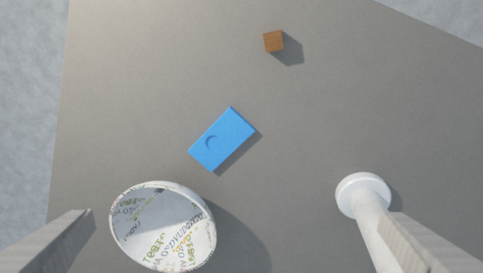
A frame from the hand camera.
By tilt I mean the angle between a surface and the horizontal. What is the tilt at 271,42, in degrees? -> 0 degrees.
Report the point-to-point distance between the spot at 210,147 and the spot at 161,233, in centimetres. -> 21.6 centimetres.
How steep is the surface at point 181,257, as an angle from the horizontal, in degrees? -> 62 degrees.
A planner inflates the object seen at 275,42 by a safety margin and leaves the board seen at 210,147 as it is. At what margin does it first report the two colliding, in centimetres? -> 10.5 centimetres.
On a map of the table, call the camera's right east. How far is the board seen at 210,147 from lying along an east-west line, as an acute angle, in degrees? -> 47 degrees.
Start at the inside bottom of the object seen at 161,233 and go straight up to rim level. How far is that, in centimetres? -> 7.8 centimetres.
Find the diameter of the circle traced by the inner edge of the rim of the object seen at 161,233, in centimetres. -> 18.4 centimetres.
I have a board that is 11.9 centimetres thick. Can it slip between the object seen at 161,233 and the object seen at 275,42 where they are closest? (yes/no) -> Yes.
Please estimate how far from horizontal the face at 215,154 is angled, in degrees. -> 0 degrees.
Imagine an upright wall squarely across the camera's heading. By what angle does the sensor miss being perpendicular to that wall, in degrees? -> 23 degrees.
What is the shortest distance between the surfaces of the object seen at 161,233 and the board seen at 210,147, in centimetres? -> 4.6 centimetres.
